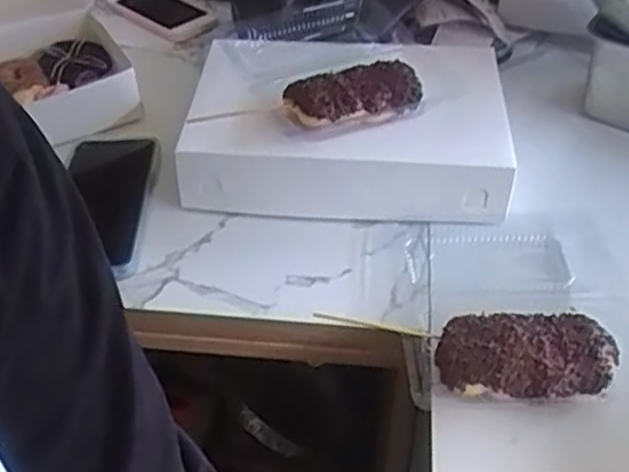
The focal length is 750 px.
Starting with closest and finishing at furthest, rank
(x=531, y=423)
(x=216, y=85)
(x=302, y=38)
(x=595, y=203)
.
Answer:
(x=531, y=423)
(x=216, y=85)
(x=302, y=38)
(x=595, y=203)

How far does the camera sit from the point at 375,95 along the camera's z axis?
61.1 centimetres

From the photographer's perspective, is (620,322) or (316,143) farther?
(316,143)

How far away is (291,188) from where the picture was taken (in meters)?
0.617

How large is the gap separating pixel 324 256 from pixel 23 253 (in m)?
0.398

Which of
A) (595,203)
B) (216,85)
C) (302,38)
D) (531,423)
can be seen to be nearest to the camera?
(531,423)

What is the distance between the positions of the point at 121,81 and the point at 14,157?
0.528m

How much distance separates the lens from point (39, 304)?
0.226m

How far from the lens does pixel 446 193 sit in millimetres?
601

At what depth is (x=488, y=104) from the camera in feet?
2.038

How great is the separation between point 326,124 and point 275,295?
0.138 m

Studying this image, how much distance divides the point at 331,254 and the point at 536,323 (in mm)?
173

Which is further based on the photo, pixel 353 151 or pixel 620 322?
pixel 353 151

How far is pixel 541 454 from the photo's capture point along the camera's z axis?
0.471 m

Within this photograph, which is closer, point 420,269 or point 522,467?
point 522,467

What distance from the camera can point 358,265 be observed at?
0.590 m

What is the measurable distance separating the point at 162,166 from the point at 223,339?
0.542ft

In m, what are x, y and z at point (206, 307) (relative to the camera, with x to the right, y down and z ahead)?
(-0.080, 0.053, 0.562)

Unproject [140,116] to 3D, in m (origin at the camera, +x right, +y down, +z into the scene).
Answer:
(-0.165, -0.113, 0.712)

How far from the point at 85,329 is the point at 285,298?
0.323 m

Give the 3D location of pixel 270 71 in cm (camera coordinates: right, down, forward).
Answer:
(-3.8, -14.1, 64.6)

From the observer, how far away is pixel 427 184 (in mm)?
601

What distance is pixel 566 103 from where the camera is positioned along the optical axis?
2.602ft
